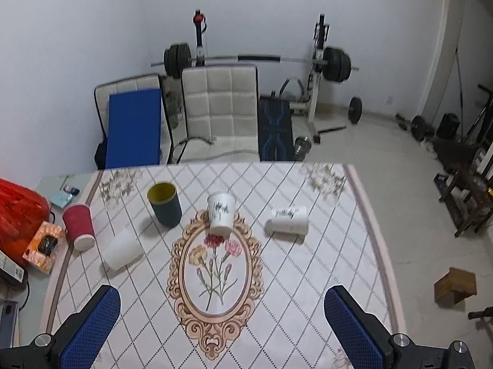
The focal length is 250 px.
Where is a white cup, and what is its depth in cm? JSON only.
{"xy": [220, 202], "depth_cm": 64.8}
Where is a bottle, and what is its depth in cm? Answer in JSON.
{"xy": [12, 274], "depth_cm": 50.2}
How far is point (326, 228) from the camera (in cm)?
65.7
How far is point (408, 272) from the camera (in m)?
1.306
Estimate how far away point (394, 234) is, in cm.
150.6
